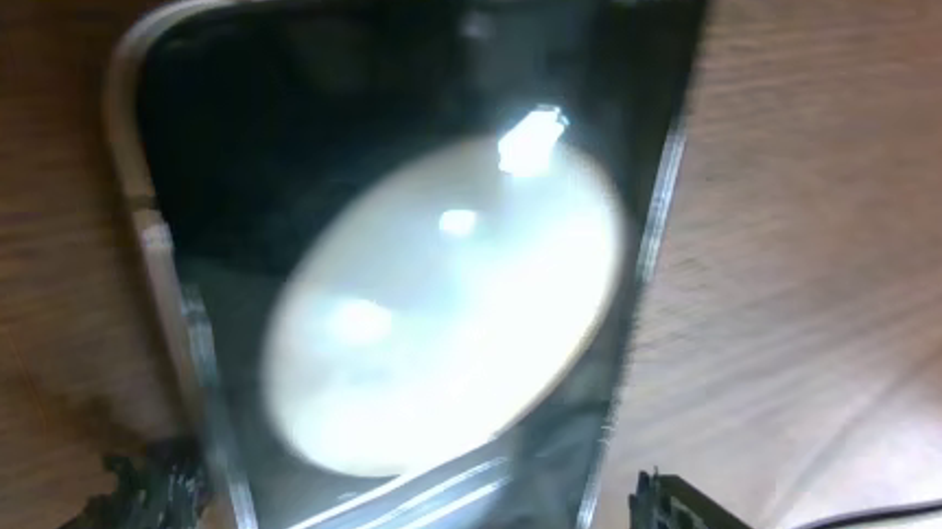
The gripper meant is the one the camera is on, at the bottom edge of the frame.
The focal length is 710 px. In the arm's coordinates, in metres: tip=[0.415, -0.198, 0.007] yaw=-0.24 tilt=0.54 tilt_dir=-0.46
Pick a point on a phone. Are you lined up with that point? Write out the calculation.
Phone: pixel (394, 125)
Spot straight below the gripper: (381, 452)
Error right in the image ≈ 0.002 m
Error up in the image ≈ 0.051 m
Image right, in the arm's axes = (cos(yaw), sin(yaw)) = (cos(-0.24), sin(-0.24)) = (0.971, -0.238)
Image up, in the arm's axes = (-sin(yaw), cos(yaw)) = (0.238, 0.971)
Move = error right * image right + error up * image up = 0.002 * (0.971, -0.238) + 0.051 * (0.238, 0.971) = (0.014, 0.049) m
New position = tip + move = (0.415, -0.198) + (0.014, 0.049) = (0.429, -0.149) m
Distance to move = sqrt(0.014^2 + 0.049^2) = 0.051 m
Lined up (within 0.02 m)? 0.051 >= 0.02, so no
